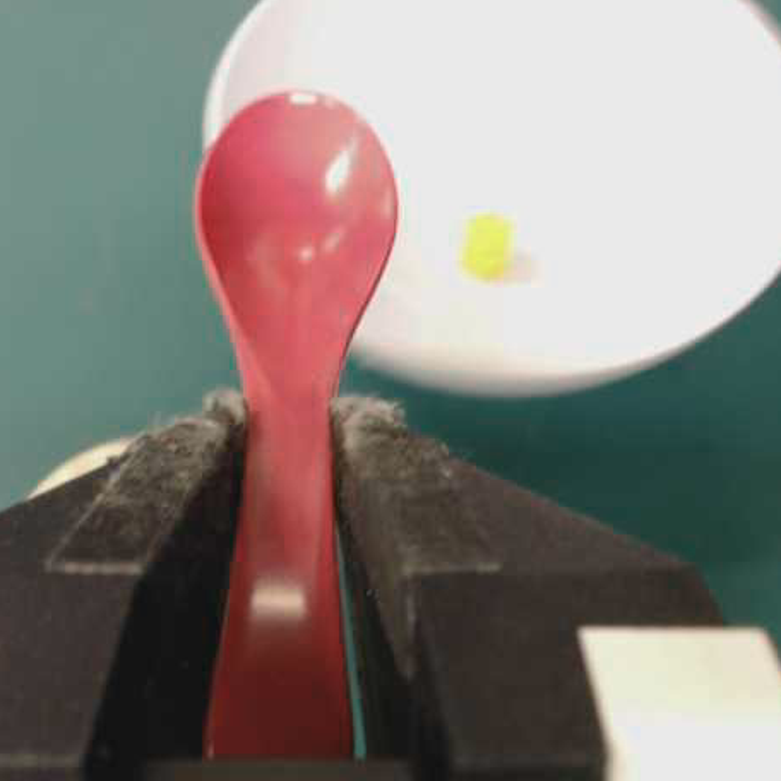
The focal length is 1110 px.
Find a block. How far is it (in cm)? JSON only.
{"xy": [490, 245], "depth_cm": 31.5}
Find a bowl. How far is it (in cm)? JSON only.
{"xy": [620, 132], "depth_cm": 33.3}
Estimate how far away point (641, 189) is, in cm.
32.5
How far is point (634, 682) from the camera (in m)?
0.077
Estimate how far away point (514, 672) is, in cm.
7.7
